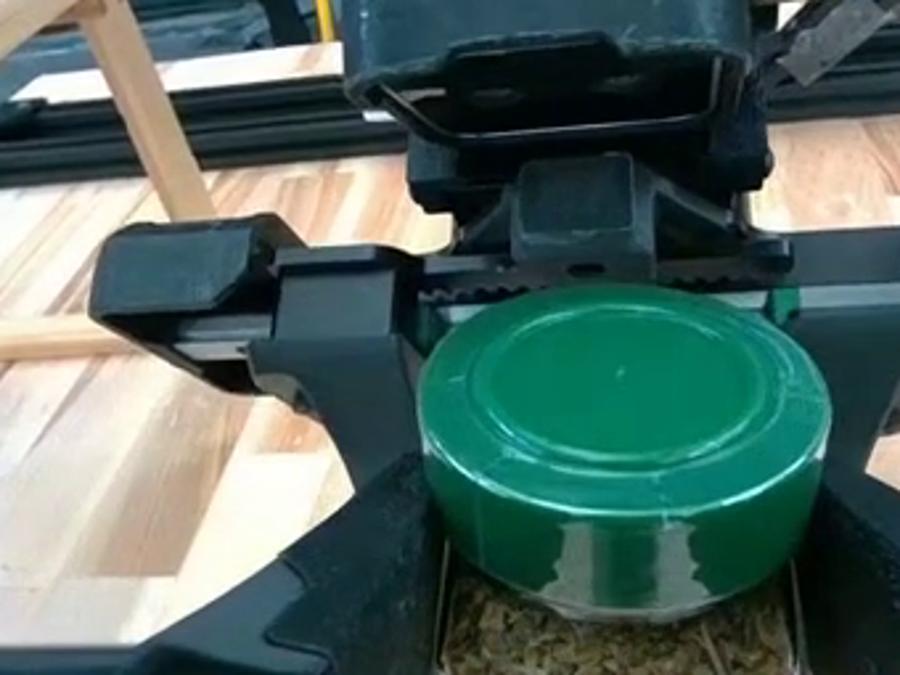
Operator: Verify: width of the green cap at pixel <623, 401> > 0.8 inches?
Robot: Yes.
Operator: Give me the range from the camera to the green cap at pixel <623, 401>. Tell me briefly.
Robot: Close to 3.5 inches.
